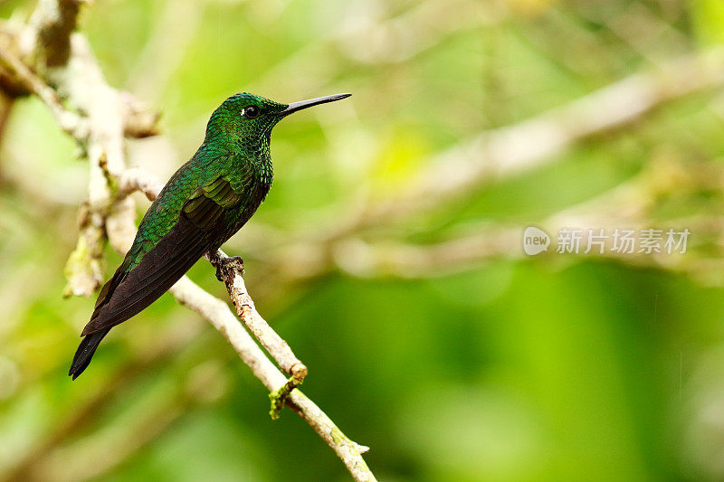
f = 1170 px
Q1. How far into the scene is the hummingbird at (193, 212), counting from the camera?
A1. ~35.8 centimeters.

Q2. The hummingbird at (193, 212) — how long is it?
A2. ~11.8 centimeters.

